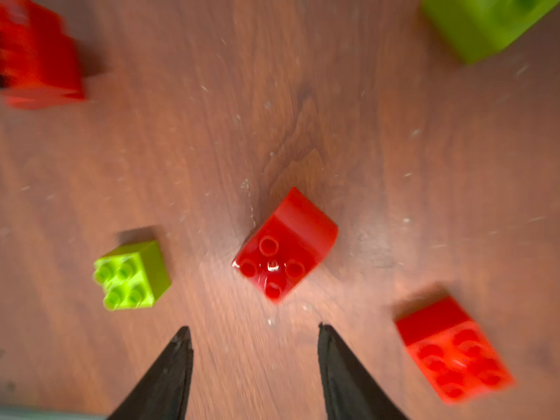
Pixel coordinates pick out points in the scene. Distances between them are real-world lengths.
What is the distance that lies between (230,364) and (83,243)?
0.129 metres

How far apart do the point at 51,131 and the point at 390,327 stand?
9.23 inches

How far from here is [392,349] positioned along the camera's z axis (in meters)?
0.146

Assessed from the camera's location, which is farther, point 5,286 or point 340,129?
point 5,286

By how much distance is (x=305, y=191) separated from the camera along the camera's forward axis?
13.0 cm

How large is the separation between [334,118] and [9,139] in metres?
0.207

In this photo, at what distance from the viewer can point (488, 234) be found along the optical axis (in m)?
0.127

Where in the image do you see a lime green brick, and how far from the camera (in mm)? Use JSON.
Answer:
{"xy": [131, 274], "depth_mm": 129}

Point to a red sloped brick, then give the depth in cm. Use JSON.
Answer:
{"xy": [284, 247], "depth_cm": 11.3}

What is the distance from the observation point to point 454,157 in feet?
0.392

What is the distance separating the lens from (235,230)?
0.139 metres

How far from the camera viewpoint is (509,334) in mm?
137

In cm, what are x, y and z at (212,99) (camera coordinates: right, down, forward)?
(-3.7, -5.5, 12.3)

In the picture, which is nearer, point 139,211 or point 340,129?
point 340,129

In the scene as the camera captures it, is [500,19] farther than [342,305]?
No

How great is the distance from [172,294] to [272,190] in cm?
9.7

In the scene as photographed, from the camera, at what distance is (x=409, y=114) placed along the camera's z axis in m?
0.117

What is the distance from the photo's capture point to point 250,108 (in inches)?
4.82

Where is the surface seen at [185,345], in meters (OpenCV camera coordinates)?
(-0.035, 0.046, 0.084)
